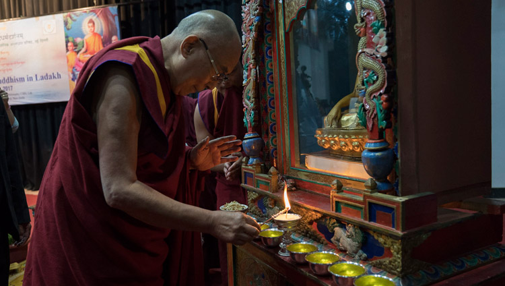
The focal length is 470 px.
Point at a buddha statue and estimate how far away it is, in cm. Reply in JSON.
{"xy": [345, 127], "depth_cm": 176.0}
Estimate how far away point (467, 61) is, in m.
1.527
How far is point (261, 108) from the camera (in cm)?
212.0
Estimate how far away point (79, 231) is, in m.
1.498
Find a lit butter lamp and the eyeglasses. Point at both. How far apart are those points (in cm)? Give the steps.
Lit butter lamp: at (286, 224), depth ≈ 153.4 cm
Eyeglasses: at (217, 74), depth ≈ 162.8 cm
Difference in the image plane ≈ 55.1 cm
Depth difference = 162.8 - 153.4 = 9.4 cm
Total distance = √(difference in the image plane² + depth difference²) = √(55.1² + 9.4²) = 55.9 cm
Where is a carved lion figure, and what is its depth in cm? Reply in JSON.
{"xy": [349, 241], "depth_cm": 151.7}
